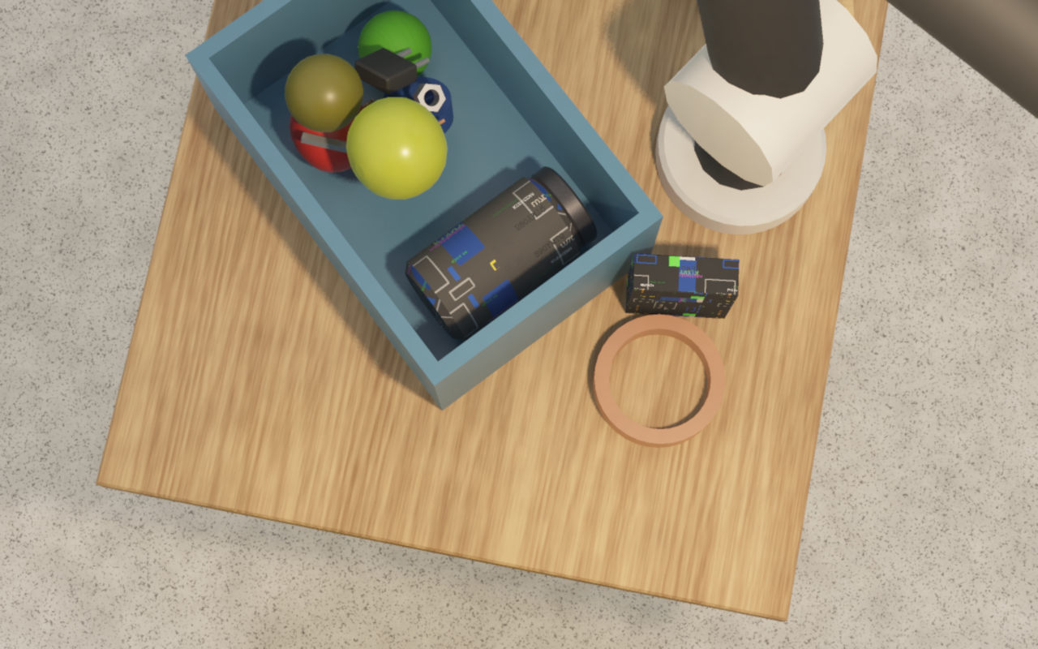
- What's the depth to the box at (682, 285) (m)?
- 1.21m
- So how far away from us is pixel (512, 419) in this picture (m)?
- 1.28m
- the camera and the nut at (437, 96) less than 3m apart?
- yes
